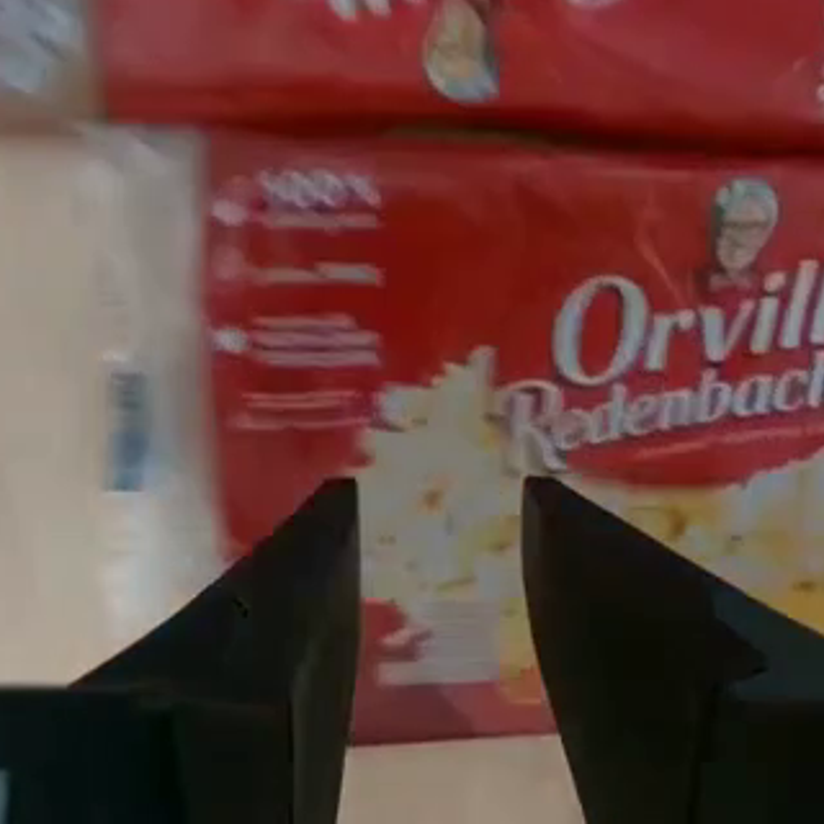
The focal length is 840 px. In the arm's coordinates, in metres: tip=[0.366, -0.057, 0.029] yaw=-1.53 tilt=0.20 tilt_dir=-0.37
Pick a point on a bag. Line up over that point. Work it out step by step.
Bag: at (714, 387)
Spot straight below the gripper: (428, 471)
Error right in the picture ≈ 0.044 m
Error up in the picture ≈ 0.013 m
Picture right, in the arm's axes = (cos(yaw), sin(yaw)) = (cos(-1.53), sin(-1.53)) = (0.041, -0.999)
Picture up, in the arm's axes = (-sin(yaw), cos(yaw)) = (0.999, 0.041)
Move = error right * picture right + error up * picture up = 0.044 * (0.041, -0.999) + 0.013 * (0.999, 0.041) = (0.015, -0.043) m
Target = tip + move = (0.366, -0.057) + (0.015, -0.043) = (0.381, -0.100) m
Length of the move = sqrt(0.015^2 + (-0.043)^2) = 0.046 m
Already lined up (within 0.02 m)? 0.046 >= 0.02, so no
